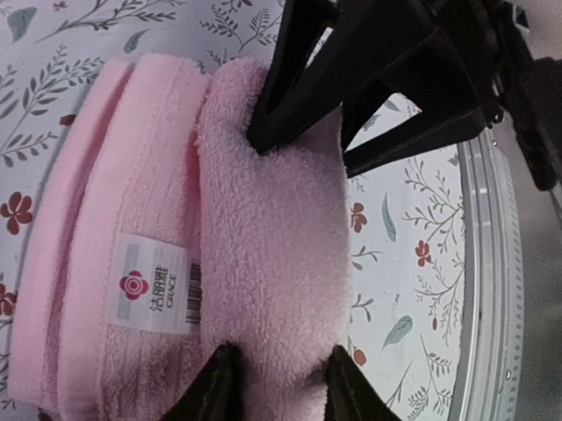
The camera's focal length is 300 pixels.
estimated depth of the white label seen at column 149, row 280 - 3.8 inches.
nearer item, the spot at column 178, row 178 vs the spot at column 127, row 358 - The spot at column 127, row 358.
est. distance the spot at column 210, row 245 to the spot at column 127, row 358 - 2.0 inches.
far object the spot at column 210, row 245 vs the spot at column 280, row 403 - The spot at column 210, row 245.
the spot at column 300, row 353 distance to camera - 3.5 inches.
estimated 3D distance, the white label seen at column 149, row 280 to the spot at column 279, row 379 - 2.2 inches.
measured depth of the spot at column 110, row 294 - 3.5 inches.
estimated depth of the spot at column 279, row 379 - 3.4 inches.
